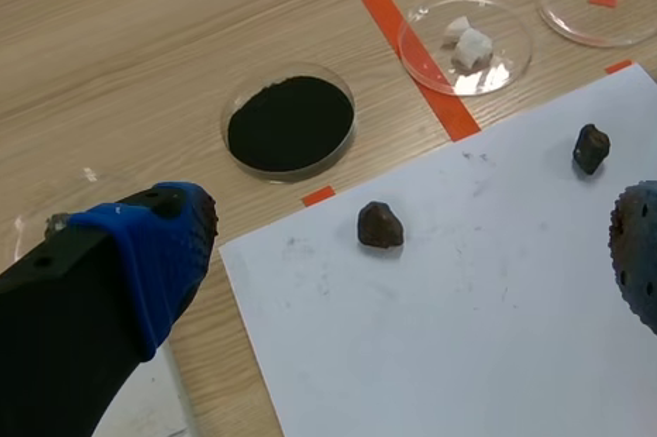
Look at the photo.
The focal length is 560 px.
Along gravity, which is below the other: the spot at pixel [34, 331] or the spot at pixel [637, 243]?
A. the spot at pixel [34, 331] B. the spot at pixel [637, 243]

B. the spot at pixel [637, 243]

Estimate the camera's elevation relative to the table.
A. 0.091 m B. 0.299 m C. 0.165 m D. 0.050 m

B. 0.299 m

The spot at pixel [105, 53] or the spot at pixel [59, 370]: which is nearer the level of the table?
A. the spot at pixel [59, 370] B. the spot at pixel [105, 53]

B. the spot at pixel [105, 53]

